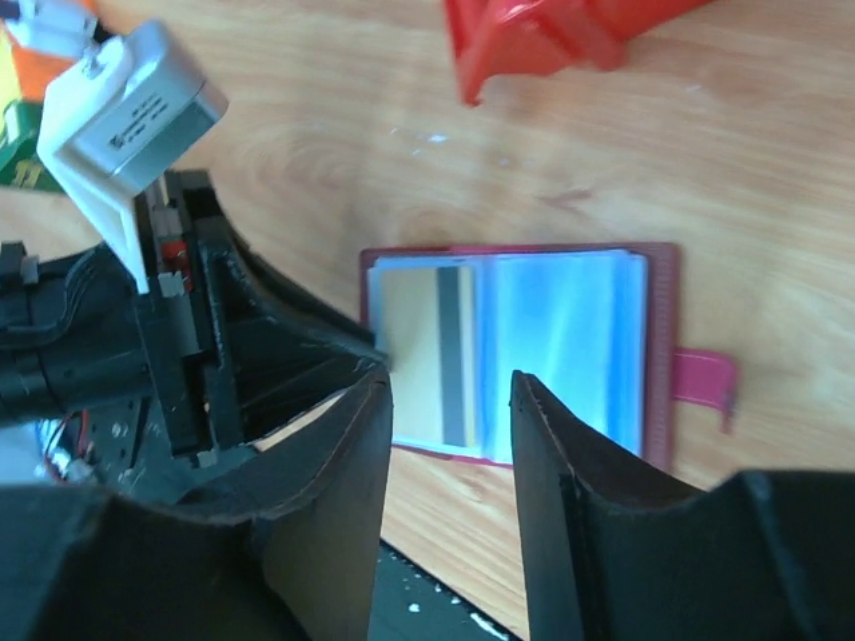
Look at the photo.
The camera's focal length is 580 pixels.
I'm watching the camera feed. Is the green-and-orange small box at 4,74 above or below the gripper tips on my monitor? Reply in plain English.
In the image, the green-and-orange small box at 4,74 is above the gripper tips.
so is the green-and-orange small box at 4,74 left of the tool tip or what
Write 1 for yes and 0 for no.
1
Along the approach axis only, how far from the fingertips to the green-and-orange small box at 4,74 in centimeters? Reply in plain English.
The approach-axis offset between the TCP and the green-and-orange small box at 4,74 is 26.1cm.
